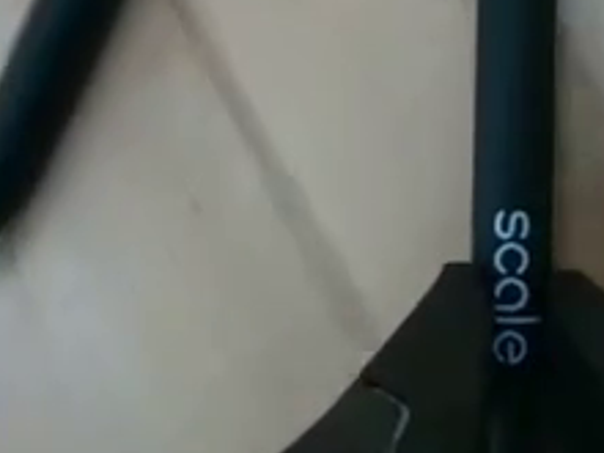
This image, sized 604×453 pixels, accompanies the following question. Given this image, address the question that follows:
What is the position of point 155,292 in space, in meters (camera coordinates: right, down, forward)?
(-0.020, 0.009, 0.131)

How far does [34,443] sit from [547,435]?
0.079m

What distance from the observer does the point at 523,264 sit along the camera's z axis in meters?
0.102

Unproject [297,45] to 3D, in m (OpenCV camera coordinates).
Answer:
(0.000, -0.025, 0.123)

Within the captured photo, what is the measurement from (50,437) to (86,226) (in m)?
0.031

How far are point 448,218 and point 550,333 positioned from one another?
0.103ft

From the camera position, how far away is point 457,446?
0.211ft

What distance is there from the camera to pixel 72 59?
131mm

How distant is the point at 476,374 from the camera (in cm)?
7.6

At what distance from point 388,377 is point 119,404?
66 millimetres

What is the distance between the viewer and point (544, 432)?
0.305ft

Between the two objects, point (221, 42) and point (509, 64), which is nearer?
point (509, 64)

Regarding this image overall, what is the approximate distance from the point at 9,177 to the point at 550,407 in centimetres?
8.4

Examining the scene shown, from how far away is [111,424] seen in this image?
13.4 centimetres

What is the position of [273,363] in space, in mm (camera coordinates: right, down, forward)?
(-3, 18, 125)

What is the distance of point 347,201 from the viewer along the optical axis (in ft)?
0.395

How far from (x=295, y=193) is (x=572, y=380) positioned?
0.178 feet

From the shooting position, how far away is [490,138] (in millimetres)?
105

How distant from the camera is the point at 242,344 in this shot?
0.126m

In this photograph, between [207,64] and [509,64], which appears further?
[207,64]
